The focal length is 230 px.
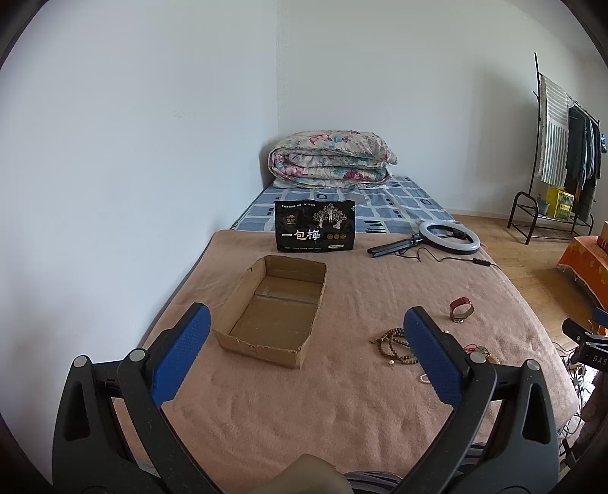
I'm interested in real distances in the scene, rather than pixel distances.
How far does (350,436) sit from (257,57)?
152.4 centimetres

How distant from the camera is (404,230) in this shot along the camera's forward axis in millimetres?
837

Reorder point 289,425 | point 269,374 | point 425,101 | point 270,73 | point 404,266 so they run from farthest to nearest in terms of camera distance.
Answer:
1. point 425,101
2. point 270,73
3. point 404,266
4. point 269,374
5. point 289,425

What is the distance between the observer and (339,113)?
1.530m

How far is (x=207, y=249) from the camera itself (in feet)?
2.299

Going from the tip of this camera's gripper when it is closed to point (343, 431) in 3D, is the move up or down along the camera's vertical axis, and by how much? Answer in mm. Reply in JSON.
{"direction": "down", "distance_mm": 246}

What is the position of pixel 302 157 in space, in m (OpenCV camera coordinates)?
(-0.013, -0.460, 1.250)

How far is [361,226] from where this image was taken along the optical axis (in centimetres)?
87.8

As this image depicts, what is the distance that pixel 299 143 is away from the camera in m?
1.206

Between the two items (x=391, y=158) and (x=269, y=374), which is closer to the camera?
(x=269, y=374)

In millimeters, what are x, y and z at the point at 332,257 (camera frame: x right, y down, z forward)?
(80, 50, 674)

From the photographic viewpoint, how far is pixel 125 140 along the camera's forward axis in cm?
33.1

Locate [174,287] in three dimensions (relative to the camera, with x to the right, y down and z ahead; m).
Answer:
(-0.345, 0.127, 0.544)

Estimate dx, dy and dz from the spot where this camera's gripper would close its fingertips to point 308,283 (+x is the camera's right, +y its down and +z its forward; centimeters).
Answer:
(0.9, 7.2, 43.1)

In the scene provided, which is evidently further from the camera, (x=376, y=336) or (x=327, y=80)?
(x=327, y=80)

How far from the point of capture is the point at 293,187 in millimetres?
1330

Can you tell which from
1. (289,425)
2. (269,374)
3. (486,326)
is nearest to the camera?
(289,425)

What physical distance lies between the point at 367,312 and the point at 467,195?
186.2 centimetres

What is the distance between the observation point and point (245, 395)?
0.310 metres

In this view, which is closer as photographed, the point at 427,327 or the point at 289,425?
the point at 427,327

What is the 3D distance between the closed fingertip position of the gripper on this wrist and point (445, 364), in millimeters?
83

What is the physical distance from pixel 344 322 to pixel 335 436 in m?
0.240

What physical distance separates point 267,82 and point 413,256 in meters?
1.316

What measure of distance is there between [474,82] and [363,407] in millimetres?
2225

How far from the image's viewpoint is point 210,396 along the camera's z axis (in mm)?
300

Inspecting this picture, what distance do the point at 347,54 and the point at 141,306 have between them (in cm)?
186.6

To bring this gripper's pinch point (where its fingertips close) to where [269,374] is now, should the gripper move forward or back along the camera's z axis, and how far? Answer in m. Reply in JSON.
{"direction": "forward", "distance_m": 0.219}
